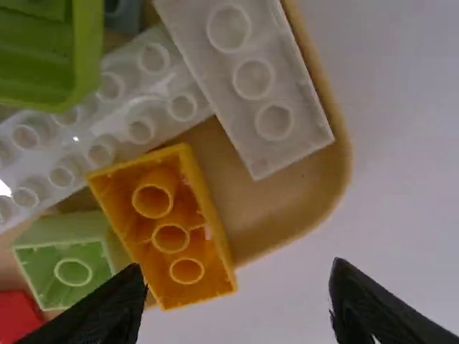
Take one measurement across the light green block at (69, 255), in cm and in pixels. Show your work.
True span ≈ 3.5 cm
Edges: (25, 277), (112, 234)
Span in pixels = √((112 - 25)² + (277 - 234)²) = 97 px
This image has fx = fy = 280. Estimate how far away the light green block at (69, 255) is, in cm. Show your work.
Distance from the camera = focal length × true span / span in pixels = 280 × 3.5 / 97 = 10.1 cm
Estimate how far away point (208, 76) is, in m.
0.09
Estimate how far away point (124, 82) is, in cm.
8.7
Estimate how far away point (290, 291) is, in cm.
14.9
